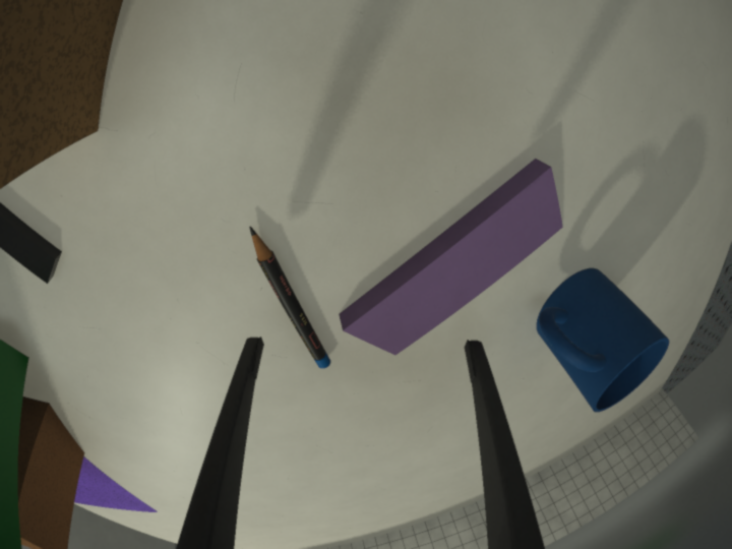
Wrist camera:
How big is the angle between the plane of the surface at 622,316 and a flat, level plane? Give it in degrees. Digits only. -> 90
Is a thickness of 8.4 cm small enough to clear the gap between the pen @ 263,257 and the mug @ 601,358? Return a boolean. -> true
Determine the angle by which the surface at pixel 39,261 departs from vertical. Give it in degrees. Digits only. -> 90
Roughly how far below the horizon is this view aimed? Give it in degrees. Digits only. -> 53
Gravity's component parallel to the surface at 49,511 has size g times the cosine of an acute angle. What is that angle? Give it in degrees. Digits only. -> 0
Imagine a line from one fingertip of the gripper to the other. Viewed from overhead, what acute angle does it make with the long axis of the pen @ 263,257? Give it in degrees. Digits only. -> 74
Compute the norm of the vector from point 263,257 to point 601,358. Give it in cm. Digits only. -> 19.1
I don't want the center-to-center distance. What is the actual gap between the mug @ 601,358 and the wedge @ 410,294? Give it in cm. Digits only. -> 3.3
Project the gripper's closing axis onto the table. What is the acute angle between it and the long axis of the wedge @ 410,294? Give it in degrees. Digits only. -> 40
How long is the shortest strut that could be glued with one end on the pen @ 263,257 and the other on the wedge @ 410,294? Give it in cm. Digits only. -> 1.5
